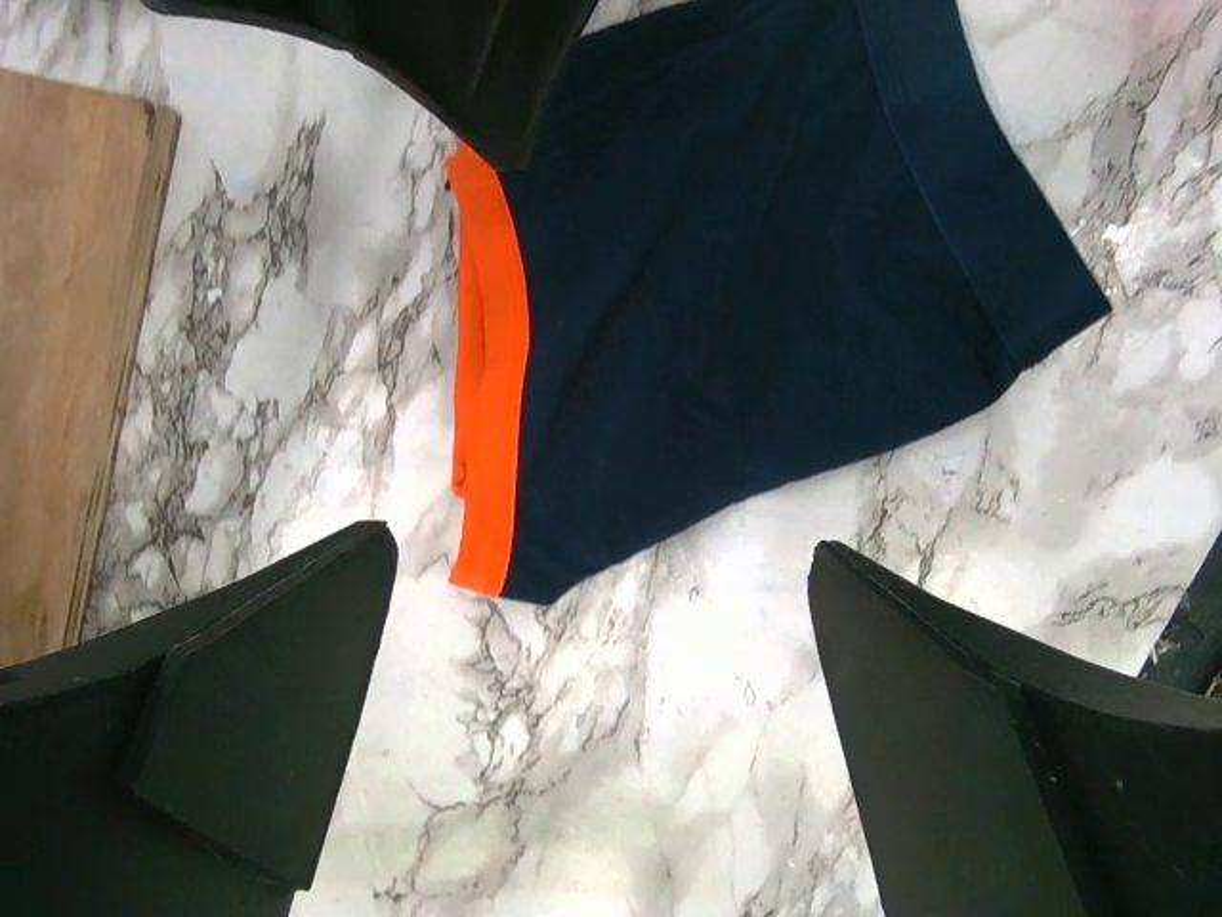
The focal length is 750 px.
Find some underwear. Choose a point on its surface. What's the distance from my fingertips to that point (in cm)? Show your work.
Where the fingertips would meet: at (584, 562), depth: about 14.9 cm
Underwear: at (774, 253), depth: about 26.9 cm
Forward = object depth - fingertip depth = 26.9 - 14.9 = 12.0 cm
Right of the fingertips: about 6.3 cm
Down from the fingertips: about -9.6 cm
Distance = sqrt(forward^2 + right^2 + down^2) = sqrt(12.0^2 + 6.3^2 + (-9.6)^2) = 16.6 cm
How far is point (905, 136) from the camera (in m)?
0.258
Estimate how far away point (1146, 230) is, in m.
0.249
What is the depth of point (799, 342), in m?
0.268
